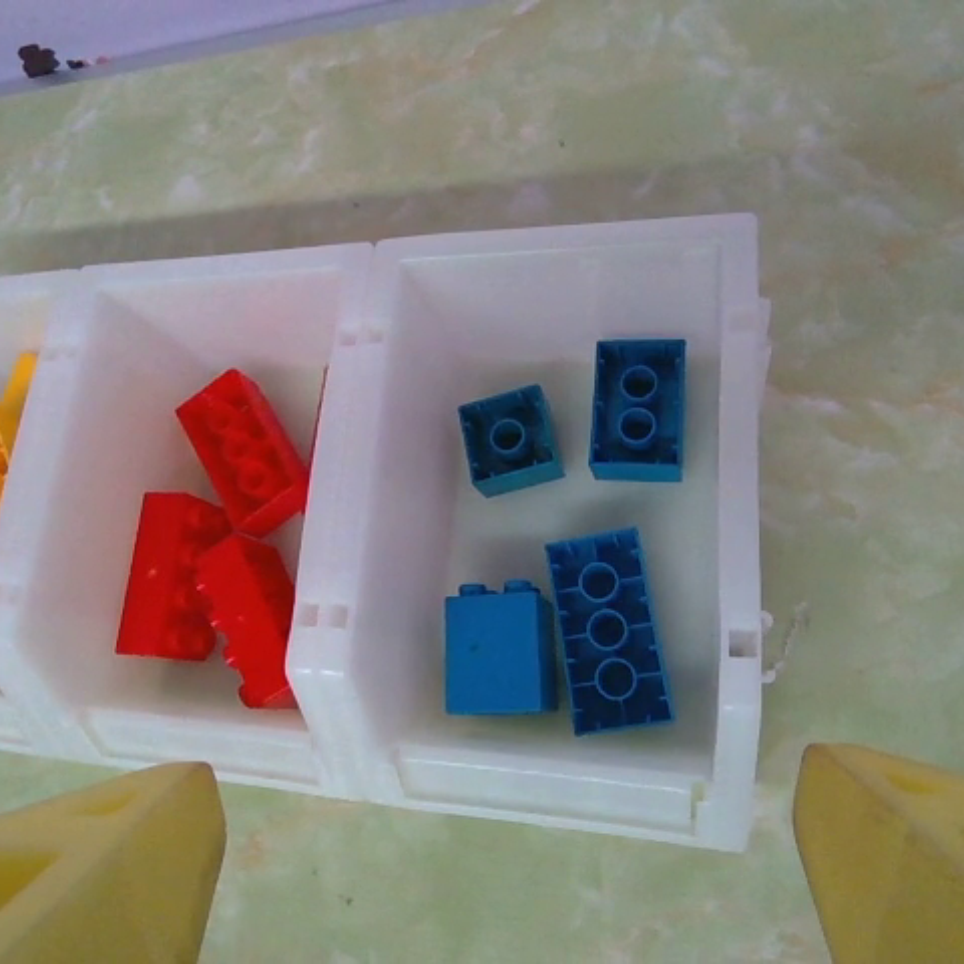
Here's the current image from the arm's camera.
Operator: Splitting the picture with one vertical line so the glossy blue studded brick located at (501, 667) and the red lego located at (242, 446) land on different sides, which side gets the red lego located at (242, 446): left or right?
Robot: Left.
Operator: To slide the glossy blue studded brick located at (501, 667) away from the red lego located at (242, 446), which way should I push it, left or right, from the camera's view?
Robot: Right.
